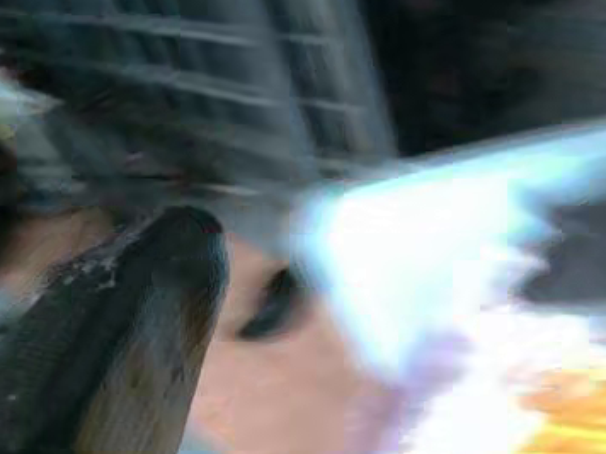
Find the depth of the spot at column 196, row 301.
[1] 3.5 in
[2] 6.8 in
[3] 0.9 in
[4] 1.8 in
1
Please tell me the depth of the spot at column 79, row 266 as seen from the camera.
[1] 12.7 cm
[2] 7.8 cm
2
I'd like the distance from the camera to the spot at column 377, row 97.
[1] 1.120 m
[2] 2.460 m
1
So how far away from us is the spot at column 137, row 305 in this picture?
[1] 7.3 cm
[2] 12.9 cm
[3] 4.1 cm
1
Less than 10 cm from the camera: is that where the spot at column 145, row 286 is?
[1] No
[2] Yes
2
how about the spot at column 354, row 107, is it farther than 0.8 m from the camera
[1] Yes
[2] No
1
